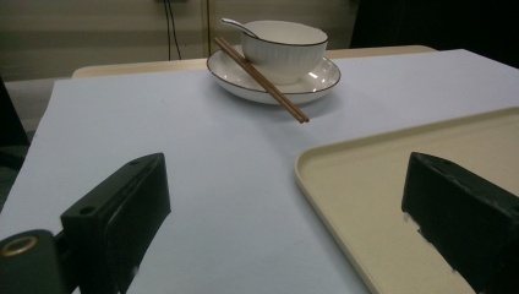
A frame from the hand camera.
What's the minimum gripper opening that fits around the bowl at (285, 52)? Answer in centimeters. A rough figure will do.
10 cm.
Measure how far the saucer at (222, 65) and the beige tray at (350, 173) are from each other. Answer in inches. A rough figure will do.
9 in.
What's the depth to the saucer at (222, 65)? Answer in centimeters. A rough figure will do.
38 cm.
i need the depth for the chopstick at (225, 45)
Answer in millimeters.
371 mm.
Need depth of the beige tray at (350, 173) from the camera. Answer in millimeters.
241 mm.
